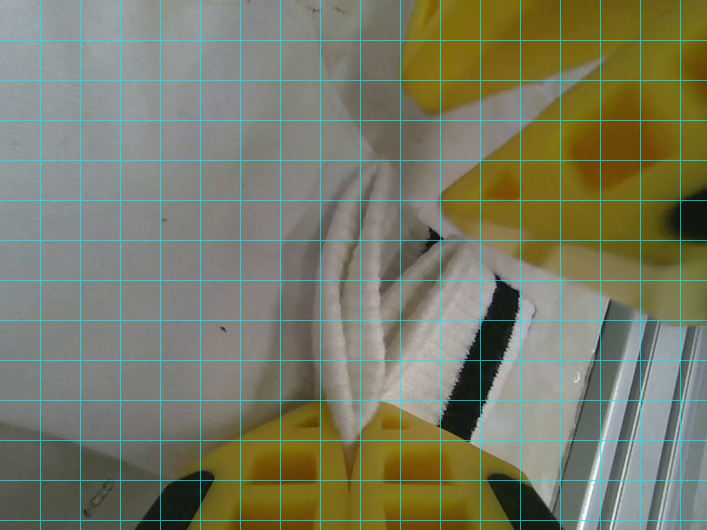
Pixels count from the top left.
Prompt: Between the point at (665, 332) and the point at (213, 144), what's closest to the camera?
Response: The nearer one is the point at (213, 144).

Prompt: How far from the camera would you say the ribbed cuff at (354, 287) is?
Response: About 3.6 inches from the camera.

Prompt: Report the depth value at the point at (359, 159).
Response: Around 4.5 inches.

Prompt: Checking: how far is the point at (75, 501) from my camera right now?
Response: I'd estimate 3.1 inches.

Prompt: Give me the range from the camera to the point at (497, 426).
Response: It's about 5.1 inches away.

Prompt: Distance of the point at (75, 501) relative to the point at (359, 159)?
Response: Somewhere around 3.8 inches.

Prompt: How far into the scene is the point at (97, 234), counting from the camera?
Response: That's 3.3 inches.

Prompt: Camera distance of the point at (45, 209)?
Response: I'd estimate 3.2 inches.

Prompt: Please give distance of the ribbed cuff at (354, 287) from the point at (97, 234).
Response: approx 2.1 inches

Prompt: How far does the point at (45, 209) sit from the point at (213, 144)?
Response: About 1.4 inches.

